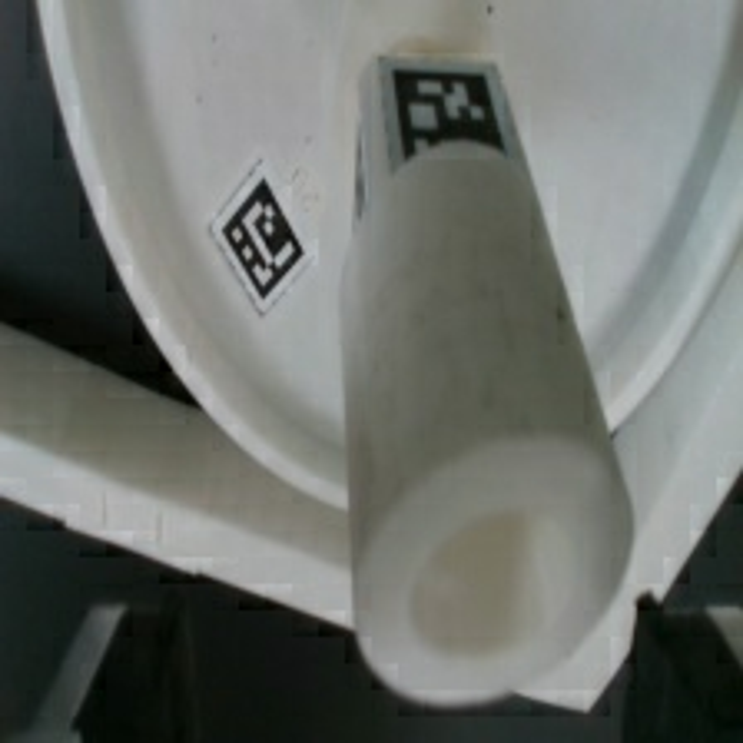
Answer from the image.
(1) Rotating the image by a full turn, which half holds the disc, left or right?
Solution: left
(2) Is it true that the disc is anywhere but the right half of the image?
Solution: yes
